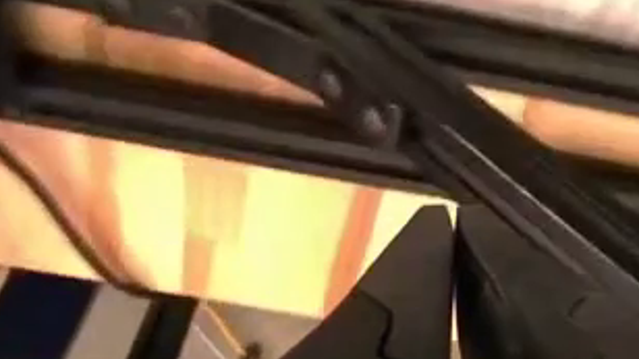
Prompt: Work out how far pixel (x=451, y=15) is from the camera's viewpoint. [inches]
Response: Around 8.7 in

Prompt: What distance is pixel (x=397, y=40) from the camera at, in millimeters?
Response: Around 204 mm

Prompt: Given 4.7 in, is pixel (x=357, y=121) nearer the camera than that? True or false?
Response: False

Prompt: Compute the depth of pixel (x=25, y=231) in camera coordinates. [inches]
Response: Around 13.3 in

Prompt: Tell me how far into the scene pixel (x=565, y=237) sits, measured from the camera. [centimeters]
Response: Around 15.7 cm

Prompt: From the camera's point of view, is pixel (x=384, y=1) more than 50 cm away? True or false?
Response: False

